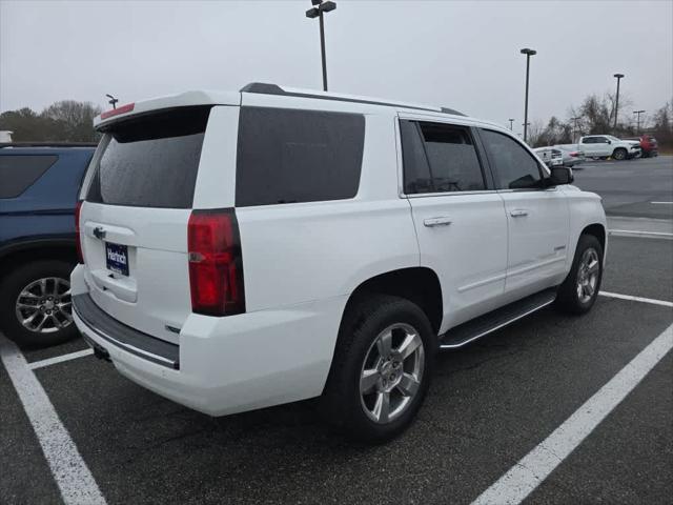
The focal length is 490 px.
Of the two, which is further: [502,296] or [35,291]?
[35,291]

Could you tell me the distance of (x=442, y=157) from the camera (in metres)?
3.18

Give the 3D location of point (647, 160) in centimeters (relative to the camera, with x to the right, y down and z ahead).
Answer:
(2318, -686, 3634)

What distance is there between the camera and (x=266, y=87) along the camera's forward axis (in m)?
2.38

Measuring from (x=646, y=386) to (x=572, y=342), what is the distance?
0.83 metres

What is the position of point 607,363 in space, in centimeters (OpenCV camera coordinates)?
(207, 85, 373)

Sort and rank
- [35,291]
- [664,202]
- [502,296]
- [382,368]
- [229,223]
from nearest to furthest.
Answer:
1. [229,223]
2. [382,368]
3. [502,296]
4. [35,291]
5. [664,202]

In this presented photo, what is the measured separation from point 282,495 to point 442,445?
936mm

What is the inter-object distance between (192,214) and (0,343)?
3739 mm

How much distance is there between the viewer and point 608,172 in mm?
26922

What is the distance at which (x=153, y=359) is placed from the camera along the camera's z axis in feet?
7.37

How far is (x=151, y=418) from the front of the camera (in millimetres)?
3098

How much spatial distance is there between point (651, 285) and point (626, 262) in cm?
147

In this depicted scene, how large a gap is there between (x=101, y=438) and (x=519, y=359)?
119 inches

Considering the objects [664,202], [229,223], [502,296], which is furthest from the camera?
[664,202]

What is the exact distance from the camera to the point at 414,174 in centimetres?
292

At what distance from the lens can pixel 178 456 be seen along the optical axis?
2689 mm

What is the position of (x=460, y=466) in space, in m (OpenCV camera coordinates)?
(0.64, 1.11, 2.54)

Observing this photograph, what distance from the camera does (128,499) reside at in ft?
7.71

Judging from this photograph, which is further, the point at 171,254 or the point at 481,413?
the point at 481,413

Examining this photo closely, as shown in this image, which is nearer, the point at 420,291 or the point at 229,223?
the point at 229,223

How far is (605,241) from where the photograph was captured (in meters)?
5.02

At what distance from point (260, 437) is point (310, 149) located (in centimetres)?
169
